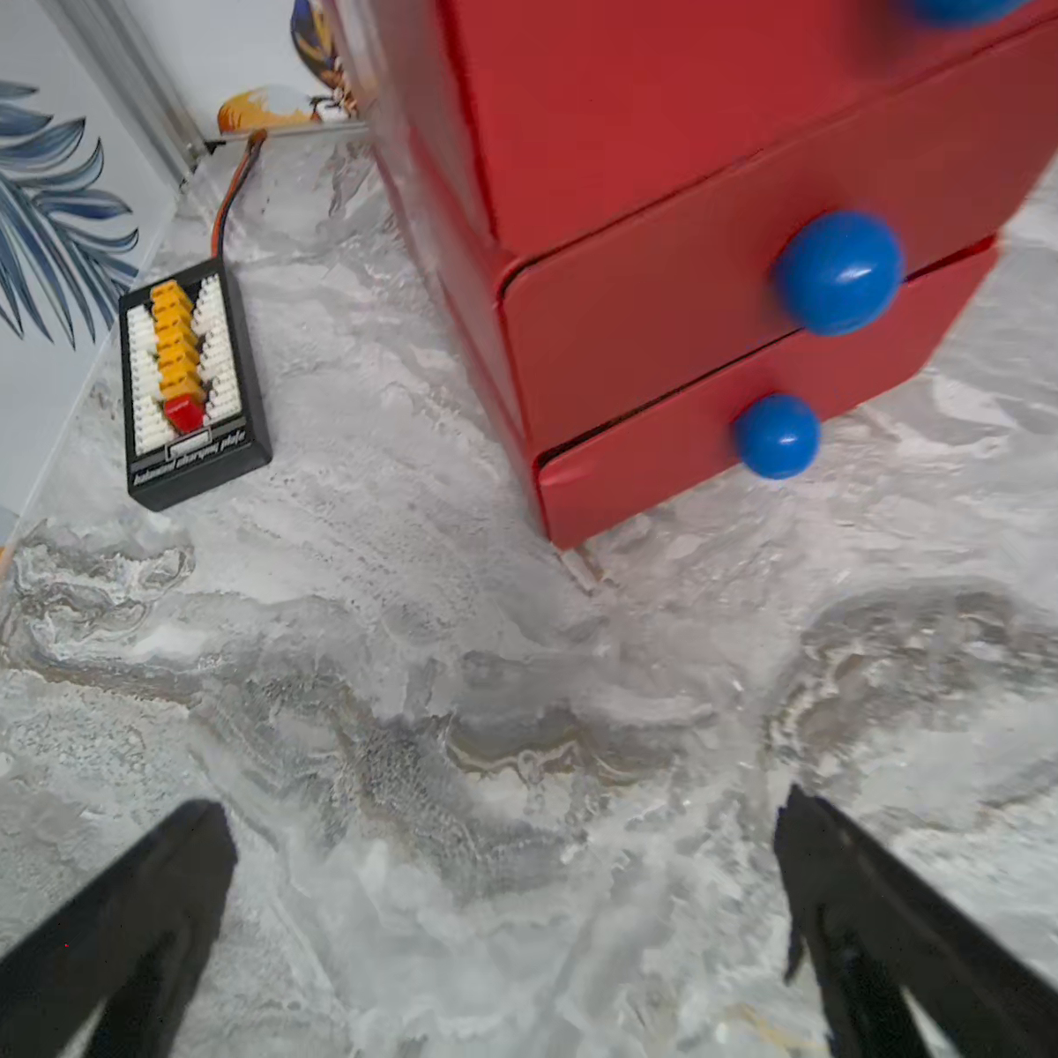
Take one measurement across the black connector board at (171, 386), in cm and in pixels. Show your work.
True span ≈ 7.3 cm
Edge pixels: (125, 396), (255, 370)
Span in the image = sqrt((255 - 125)^2 + (396 - 370)^2) = 133 px
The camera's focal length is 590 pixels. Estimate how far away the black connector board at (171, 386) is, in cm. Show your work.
Distance from the camera = focal length * true span / span in the image = 590 * 7.3 / 133 = 32.4 cm
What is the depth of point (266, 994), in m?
0.208
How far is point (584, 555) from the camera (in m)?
0.262
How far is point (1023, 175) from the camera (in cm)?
18.5
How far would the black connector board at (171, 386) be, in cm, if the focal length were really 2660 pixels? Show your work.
Distance from the camera = focal length * true span / span in the image = 2660 * 7.3 / 133 = 146.0 cm
